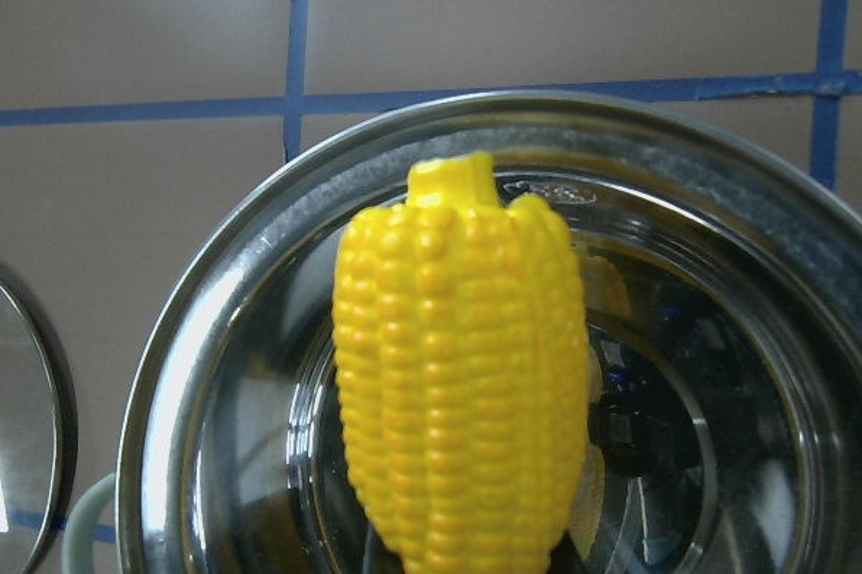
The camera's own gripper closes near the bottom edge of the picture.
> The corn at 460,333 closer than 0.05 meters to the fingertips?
No
